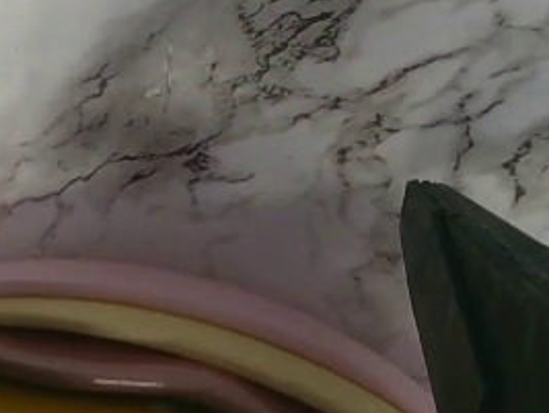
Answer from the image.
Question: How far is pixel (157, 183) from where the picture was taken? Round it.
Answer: about 17 cm

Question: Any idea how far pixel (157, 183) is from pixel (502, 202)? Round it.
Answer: about 7 cm

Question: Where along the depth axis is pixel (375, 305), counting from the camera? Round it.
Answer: about 19 cm

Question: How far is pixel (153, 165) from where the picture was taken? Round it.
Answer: about 17 cm

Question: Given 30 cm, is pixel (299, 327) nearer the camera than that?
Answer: yes

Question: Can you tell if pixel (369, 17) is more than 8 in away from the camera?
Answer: no

